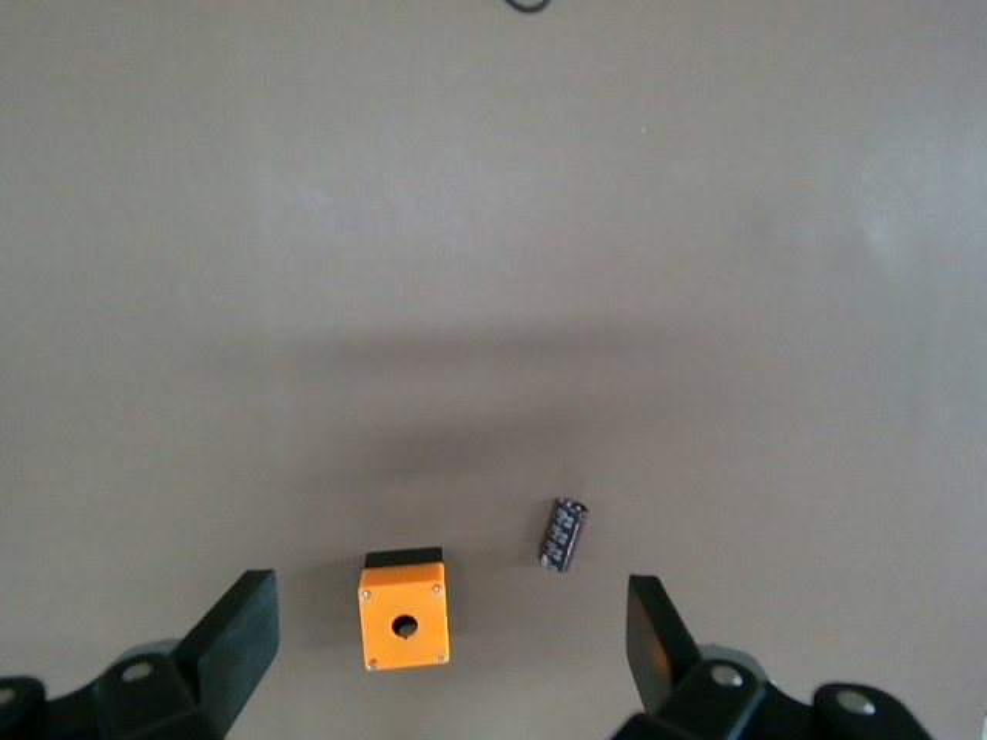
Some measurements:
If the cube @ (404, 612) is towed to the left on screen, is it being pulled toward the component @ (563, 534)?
no
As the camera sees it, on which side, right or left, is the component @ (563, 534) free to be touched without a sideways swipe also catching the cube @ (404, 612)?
right
